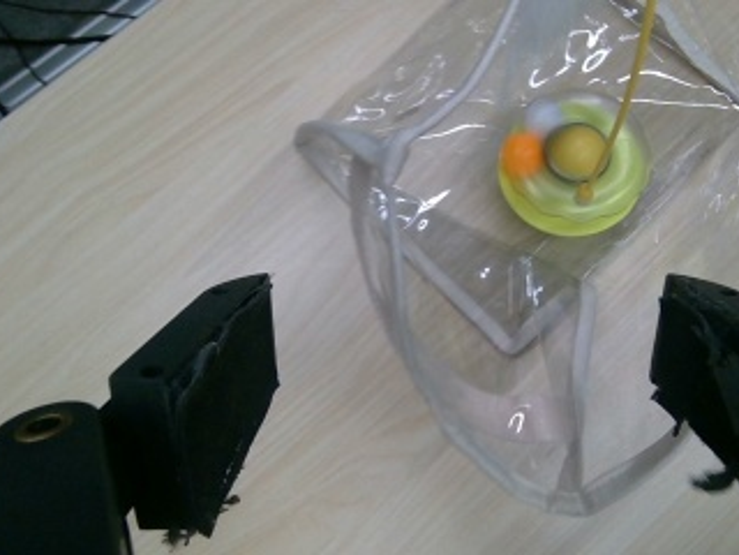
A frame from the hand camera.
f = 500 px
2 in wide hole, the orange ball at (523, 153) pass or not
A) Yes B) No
A
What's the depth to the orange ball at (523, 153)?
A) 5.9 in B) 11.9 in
B
